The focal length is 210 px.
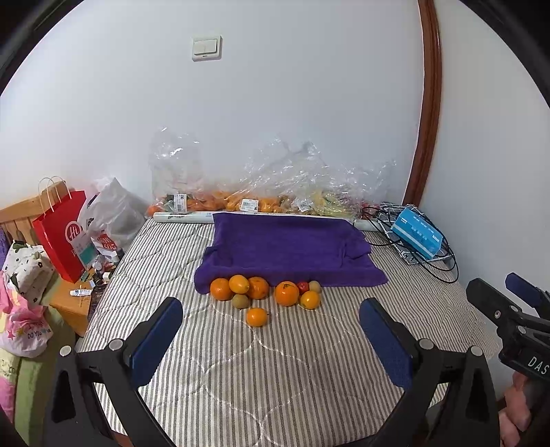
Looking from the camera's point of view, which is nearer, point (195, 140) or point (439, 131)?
point (195, 140)

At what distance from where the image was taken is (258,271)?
1.263ft

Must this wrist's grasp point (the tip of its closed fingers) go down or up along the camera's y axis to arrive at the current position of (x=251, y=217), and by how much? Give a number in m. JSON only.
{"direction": "up", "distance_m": 0.091}

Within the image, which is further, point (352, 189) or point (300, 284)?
point (352, 189)

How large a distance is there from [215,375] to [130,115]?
0.751 m

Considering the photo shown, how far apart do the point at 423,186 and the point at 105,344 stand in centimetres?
106.9

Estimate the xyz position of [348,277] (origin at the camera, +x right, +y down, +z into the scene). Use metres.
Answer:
(0.155, 0.077, 0.402)

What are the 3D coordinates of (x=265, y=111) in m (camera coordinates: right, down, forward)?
(-0.019, -0.382, 0.555)

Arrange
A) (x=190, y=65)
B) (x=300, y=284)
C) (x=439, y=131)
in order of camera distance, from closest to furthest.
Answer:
1. (x=300, y=284)
2. (x=190, y=65)
3. (x=439, y=131)

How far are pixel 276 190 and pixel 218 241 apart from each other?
0.895 feet

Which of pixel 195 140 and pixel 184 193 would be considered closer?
pixel 195 140

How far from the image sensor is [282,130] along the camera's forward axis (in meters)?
0.593

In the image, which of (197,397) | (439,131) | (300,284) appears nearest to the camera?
(197,397)

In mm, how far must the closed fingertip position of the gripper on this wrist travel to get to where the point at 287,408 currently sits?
209

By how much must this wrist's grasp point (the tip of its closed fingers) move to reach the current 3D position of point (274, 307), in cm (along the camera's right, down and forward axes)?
(0.4, 8.6, 23.1)

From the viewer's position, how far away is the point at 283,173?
0.622 metres

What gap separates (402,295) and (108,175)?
98.4 cm

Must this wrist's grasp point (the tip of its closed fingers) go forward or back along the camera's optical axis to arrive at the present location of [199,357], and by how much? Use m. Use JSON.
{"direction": "forward", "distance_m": 0.138}

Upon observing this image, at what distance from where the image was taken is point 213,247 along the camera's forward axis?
1.361 ft

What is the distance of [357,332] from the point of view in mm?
317

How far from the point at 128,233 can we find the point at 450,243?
3.604ft

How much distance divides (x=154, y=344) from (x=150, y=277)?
37.9 centimetres

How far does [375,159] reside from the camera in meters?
0.665

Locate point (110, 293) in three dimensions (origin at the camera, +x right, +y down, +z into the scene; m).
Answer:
(-0.334, 0.113, 0.334)

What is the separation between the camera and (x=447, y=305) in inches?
13.88

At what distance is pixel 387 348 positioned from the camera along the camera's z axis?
7.4 centimetres

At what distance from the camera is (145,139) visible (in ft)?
1.798
